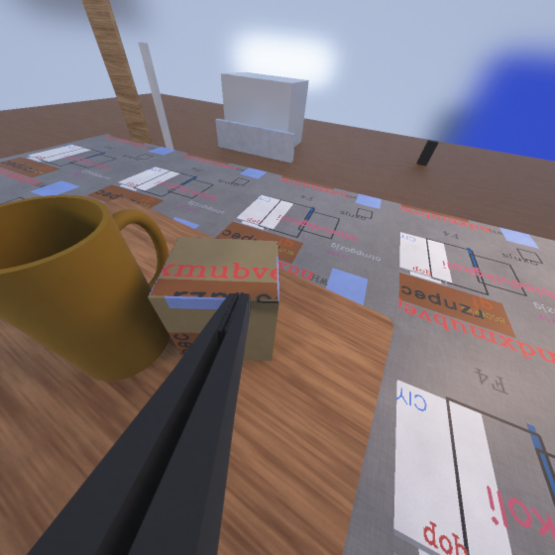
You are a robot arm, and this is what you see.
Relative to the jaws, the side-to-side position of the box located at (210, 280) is 2 cm to the left.
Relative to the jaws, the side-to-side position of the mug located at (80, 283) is 7 cm to the left.
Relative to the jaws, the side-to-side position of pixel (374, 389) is 10 cm to the right.
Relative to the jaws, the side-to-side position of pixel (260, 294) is 1 cm to the right.
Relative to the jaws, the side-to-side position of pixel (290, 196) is 4 cm to the right.
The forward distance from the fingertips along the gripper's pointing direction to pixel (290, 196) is 32 cm.
